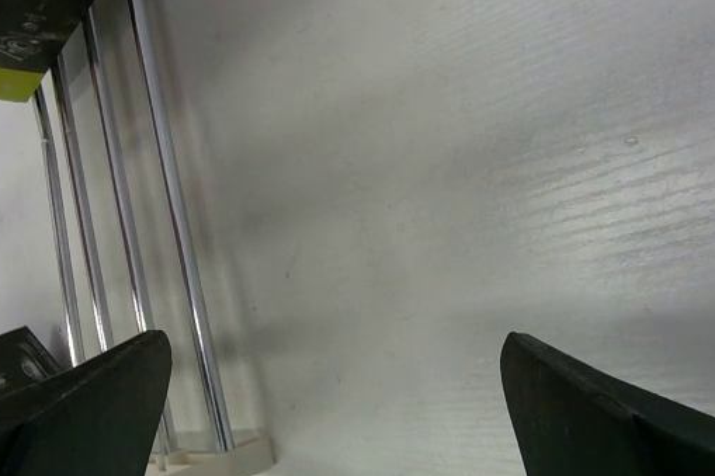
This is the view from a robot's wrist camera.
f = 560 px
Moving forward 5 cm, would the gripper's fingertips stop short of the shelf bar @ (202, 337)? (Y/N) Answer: Y
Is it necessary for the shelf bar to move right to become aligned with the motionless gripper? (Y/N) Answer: Y
